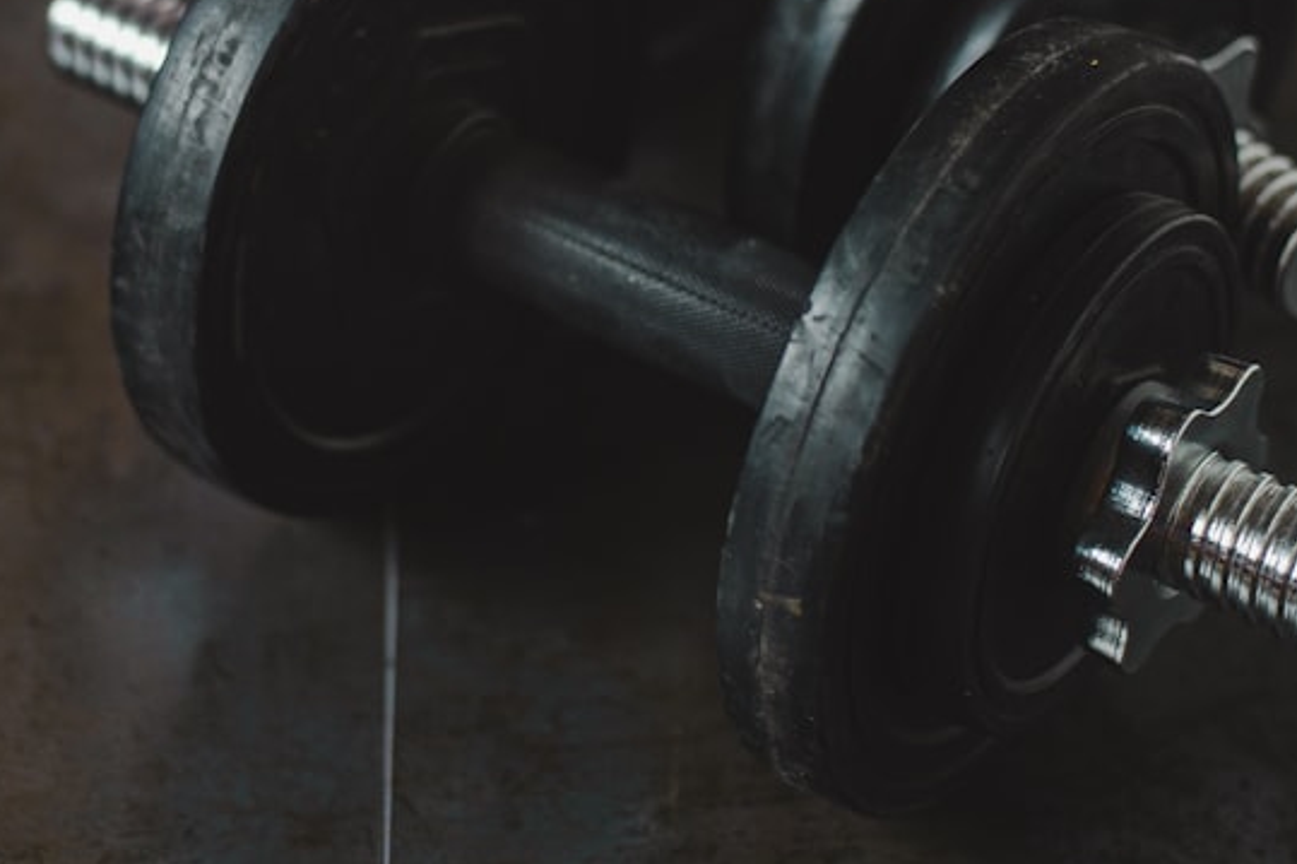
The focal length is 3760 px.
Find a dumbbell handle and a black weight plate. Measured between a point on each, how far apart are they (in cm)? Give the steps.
Dumbbell handle: at (751, 326), depth ≈ 79.8 cm
Black weight plate: at (966, 412), depth ≈ 74.6 cm
Offset across the image ≈ 4.1 cm
Depth offset = 79.8 - 74.6 = 5.2 cm
Straight-line distance = √(offset across the image² + depth offset²) = √(4.1² + 5.2²) = 6.6 cm
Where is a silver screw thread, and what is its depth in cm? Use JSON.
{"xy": [1286, 559], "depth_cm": 74.5}
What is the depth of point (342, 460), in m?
0.885
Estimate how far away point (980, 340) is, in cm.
74.4
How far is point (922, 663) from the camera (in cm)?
76.9
